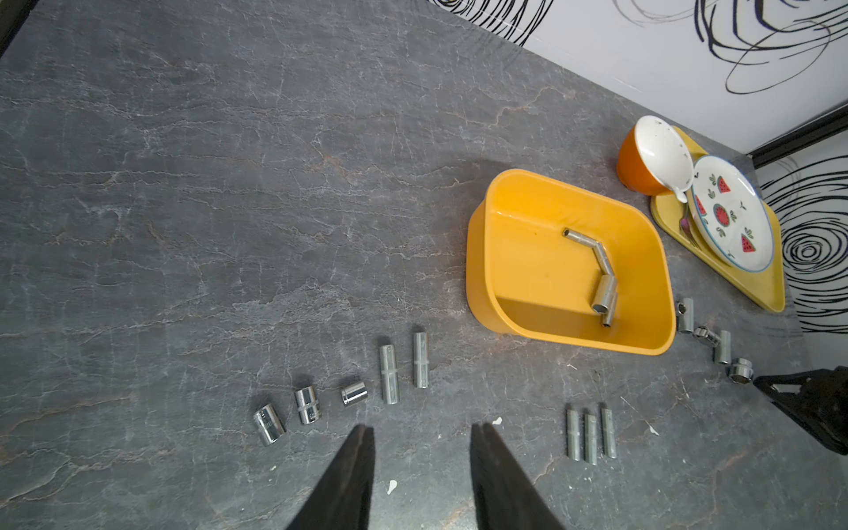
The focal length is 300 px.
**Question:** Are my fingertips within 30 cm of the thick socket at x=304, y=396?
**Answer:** Yes.

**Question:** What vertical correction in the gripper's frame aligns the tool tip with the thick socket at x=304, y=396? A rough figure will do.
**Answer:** Down: 11 cm.

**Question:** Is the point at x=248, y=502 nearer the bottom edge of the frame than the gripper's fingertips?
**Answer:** Yes.

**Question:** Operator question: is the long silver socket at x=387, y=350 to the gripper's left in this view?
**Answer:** Yes.

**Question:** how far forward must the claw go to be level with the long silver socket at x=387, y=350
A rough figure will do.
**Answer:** Roughly 15 cm.

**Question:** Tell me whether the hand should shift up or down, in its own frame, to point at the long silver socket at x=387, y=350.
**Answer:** Down.

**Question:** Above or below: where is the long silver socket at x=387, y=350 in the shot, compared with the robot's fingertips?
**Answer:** Above.

